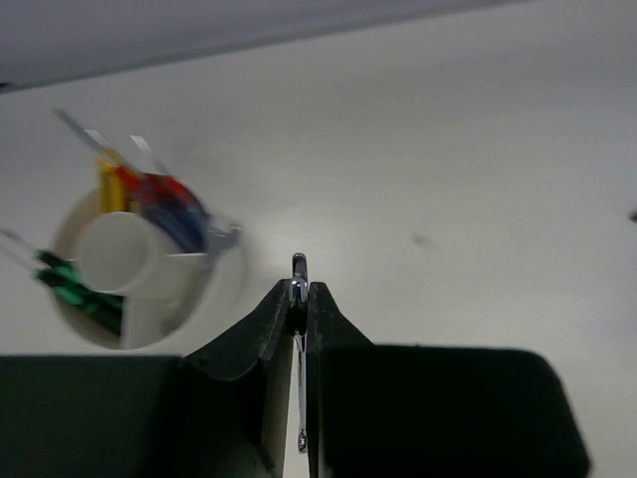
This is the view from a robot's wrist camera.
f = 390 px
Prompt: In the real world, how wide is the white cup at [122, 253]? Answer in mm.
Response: 78 mm, roughly.

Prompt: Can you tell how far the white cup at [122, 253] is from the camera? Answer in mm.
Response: Its depth is about 307 mm.

